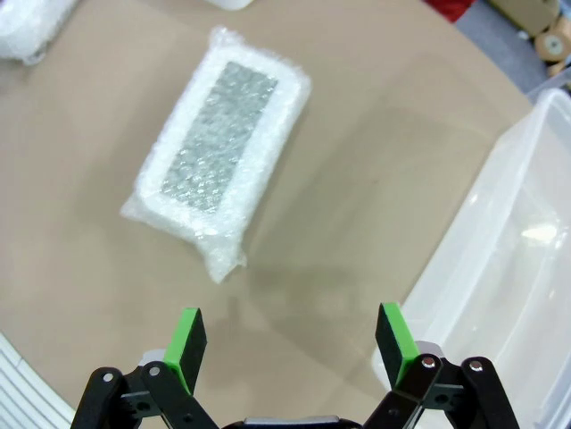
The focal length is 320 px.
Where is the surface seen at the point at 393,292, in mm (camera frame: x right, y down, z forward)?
(93, 61, 268)

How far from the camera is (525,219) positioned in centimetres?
29.7

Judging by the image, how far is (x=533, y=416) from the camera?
0.654 feet

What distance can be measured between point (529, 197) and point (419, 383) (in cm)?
33.4

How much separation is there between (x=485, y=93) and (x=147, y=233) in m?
0.392

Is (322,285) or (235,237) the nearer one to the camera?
(235,237)

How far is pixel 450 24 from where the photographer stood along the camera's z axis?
0.324 meters

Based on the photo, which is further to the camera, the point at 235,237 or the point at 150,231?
the point at 150,231

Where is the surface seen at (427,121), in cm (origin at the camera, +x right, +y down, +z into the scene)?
(14.2, -10.1, 29.6)

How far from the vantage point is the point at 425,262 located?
275 mm

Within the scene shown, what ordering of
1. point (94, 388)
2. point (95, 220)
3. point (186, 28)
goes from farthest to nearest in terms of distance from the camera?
point (186, 28)
point (95, 220)
point (94, 388)

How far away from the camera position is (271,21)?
0.287 m

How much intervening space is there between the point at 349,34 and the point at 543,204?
0.300m

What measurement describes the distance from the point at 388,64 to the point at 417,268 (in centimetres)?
20.6

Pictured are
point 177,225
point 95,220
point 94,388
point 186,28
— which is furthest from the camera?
point 186,28

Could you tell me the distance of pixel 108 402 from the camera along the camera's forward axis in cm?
7.6

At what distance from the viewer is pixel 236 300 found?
0.251 m

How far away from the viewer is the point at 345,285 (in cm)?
26.4

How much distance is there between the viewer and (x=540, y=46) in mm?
1454

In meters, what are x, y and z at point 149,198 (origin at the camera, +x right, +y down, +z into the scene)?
(-0.089, -0.015, 0.199)

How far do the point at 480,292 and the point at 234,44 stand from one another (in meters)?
0.315

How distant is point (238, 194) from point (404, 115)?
19.0cm
